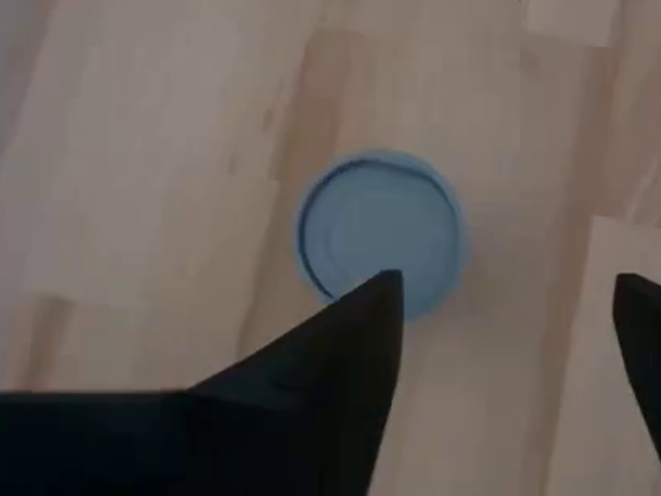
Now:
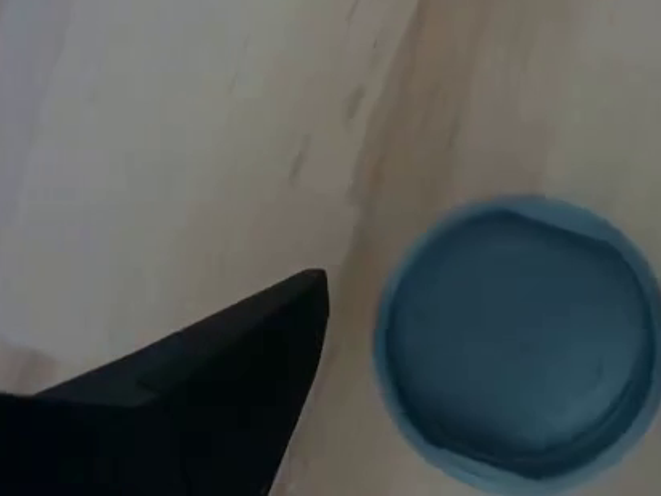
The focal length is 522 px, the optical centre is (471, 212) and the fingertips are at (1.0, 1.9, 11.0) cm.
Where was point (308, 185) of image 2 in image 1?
[241, 172]
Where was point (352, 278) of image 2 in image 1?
[276, 224]
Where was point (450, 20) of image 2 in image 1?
[326, 62]
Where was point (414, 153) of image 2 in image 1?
[309, 144]
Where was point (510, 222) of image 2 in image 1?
[371, 164]
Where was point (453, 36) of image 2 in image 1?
[329, 72]
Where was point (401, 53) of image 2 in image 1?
[297, 86]
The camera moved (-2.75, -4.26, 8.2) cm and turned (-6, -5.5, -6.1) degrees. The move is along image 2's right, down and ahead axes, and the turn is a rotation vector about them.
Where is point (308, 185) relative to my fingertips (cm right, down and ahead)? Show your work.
Match in image 1: (241, 172)
Lens distortion: small
Without the rotation = (241, 172) rotated by (6, 5.5, 6.1) degrees = (304, 98)
Parallax in y = 98 - 185 = -87 px
Pixels from centre = 98 - 212 = -114 px
Depth = (focal length · move down - pixels from centre · move ahead) / parallax = (522 · (-4.26) - (-114) · 8.2) / (-87) = (-2223.72 - (-934.8)) / (-87) = -1288.92 / (-87) = 14.8 cm
Right of the camera = (x - centre x) · depth / focal length = (308 - 471) · 14.8 / 522 = -4.6 cm
Down from the camera = (y - centre y) · depth / focal length = (185 - 212) · 14.8 / 522 = -0.8 cm
From the fingertips = (right, down, depth) - fingertips = (-4.6, -0.8, 14.8) - (1.0, 1.9, 11.0) = (-5.6, -2.7, 3.8) cm
Would closing now pinch that exact spot? no
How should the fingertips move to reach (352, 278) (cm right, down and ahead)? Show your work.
Match in image 1: (276, 224)
Lens distortion: small
Without the rotation = (276, 224) rotated by (6, 5.5, 6.1) degrees = (333, 152)
Parallax in y = 152 - 278 = -126 px
Pixels from centre = 152 - 212 = -60 px
Depth = (focal length · move down - pixels from centre · move ahead) / parallax = (522 · (-4.26) - (-60) · 8.2) / (-126) = (-2223.72 - (-492)) / (-126) = -1731.72 / (-126) = 13.7 cm
Right of the camera = (x - centre x) · depth / focal length = (352 - 471) · 13.7 / 522 = -3.1 cm
Down from the camera = (y - centre y) · depth / focal length = (278 - 212) · 13.7 / 522 = 1.7 cm
From the fingertips = (right, down, depth) - fingertips = (-3.1, 1.7, 13.7) - (1.0, 1.9, 11.0) = (-4.1, -0.2, 2.7) cm
Would closing now pinch that exact spot? no
